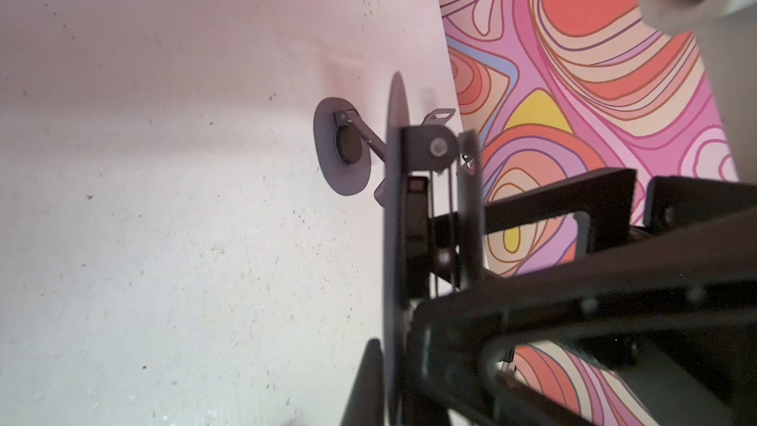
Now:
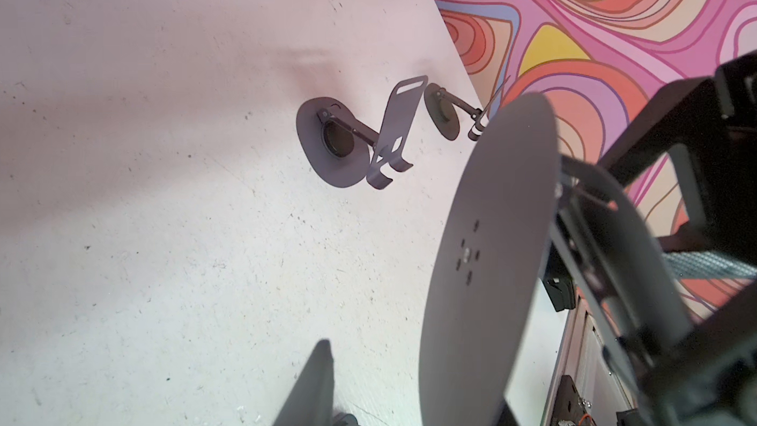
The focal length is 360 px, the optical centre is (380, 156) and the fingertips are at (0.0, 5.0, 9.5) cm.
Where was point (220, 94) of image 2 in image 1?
[252, 67]
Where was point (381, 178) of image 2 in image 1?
[387, 197]
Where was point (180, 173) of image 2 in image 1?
[198, 139]
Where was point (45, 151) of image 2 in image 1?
[68, 76]
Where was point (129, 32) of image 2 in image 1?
out of view
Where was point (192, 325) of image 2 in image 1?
[180, 310]
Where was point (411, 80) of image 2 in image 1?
[444, 110]
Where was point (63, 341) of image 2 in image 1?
[41, 301]
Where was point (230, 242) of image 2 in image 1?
[232, 226]
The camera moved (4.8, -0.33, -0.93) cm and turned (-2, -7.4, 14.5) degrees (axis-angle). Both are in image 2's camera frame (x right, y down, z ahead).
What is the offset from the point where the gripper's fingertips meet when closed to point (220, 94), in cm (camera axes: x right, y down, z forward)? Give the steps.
Same point in image 1: (252, 67)
Lens distortion: small
Without the rotation = (252, 67) rotated by (2, 7.4, -14.5) degrees = (282, 86)
Disparity in x = 282 - 220 = 62 px
Pixels from centre = 282 - 380 = -98 px
Depth = (focal length · move right - pixels from centre · move ahead) / disparity = (360 · 4.8 - (-98) · (-0.93)) / 62 = (1728 - 91.14) / 62 = 1636.86 / 62 = 26.4 cm
Right of the camera ≈ -11.8 cm
Down from the camera ≈ -4.2 cm
Offset = (right, down, depth) - fingertips = (-11.8, -4.2, 26.4) - (0.0, 5.0, 9.5) = (-11.8, -9.2, 16.9) cm
Between the fingers? no
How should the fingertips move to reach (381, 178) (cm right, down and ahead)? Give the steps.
Same point in image 1: (387, 197)
Lens distortion: small
Without the rotation = (387, 197) rotated by (2, 7.4, -14.5) degrees = (442, 176)
Disparity in x = 442 - 381 = 61 px
Pixels from centre = 442 - 380 = 62 px
Depth = (focal length · move right - pixels from centre · move ahead) / disparity = (360 · 4.8 - 62 · (-0.93)) / 61 = (1728 - (-57.66)) / 61 = 1785.66 / 61 = 29.3 cm
Right of the camera = (x - centre x) · depth / focal length = (381 - 380) · 29.3 / 360 = 0.1 cm
Down from the camera = (y - centre y) · depth / focal length = (178 - 156) · 29.3 / 360 = 1.8 cm
Offset = (right, down, depth) - fingertips = (0.1, 1.8, 29.3) - (0.0, 5.0, 9.5) = (0.1, -3.2, 19.8) cm
Between the fingers? no
